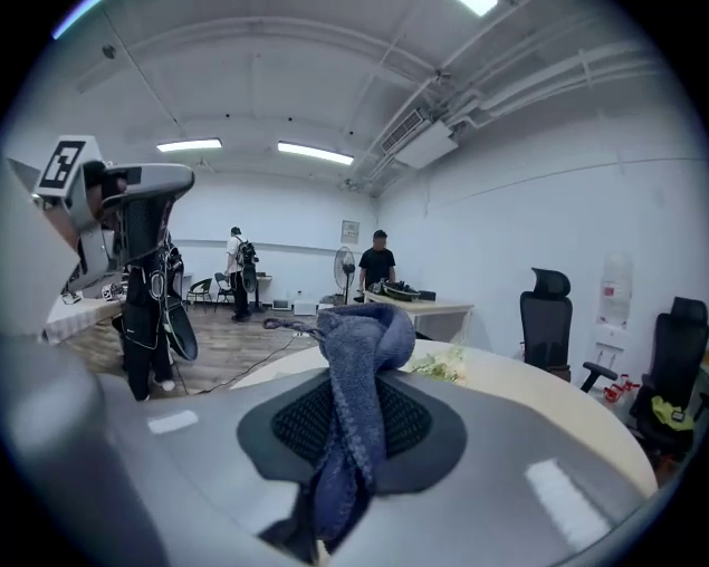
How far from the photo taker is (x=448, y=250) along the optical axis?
226.8 cm

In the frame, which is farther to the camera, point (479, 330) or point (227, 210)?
point (227, 210)

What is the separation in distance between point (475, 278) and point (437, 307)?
987 millimetres

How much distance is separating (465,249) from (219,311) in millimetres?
4481

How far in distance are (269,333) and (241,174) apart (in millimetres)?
3709

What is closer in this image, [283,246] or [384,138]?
[384,138]

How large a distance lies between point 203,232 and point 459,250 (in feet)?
16.527

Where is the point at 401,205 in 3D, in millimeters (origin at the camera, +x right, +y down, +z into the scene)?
(1013, -1670, 3357)

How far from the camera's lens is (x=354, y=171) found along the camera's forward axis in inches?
120.82

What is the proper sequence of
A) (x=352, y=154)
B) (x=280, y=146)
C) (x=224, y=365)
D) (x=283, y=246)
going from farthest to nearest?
(x=283, y=246) > (x=352, y=154) > (x=280, y=146) > (x=224, y=365)

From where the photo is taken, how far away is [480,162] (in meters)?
1.618

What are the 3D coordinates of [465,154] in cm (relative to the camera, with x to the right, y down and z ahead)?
(161.1, -186.6, 181.8)

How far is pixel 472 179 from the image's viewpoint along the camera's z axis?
69.93 inches

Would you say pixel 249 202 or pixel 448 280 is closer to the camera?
pixel 448 280

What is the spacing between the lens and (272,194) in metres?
3.462

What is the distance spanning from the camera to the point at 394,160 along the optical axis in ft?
8.903

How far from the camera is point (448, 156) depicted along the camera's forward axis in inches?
82.80

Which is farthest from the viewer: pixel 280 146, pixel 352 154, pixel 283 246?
pixel 283 246

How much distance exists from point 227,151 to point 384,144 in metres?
3.159

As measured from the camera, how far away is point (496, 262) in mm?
1588

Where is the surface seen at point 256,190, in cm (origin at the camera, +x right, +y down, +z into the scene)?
(-230.8, -219.8, 330.9)

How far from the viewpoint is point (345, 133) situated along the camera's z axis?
2.389 meters

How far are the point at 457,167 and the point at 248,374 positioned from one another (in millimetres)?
3731
